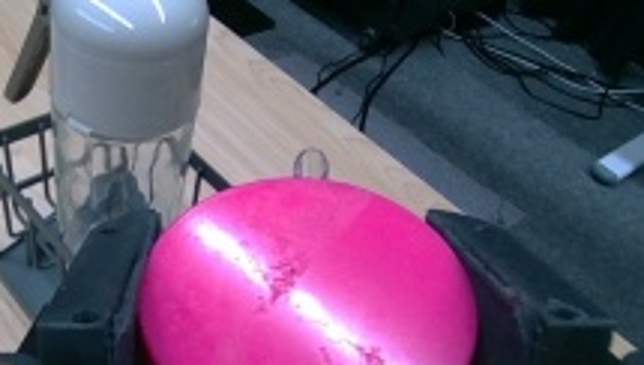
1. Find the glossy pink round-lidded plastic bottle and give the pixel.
<310, 306>
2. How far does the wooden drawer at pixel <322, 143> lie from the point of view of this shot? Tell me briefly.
I can't find the wooden drawer in this picture.
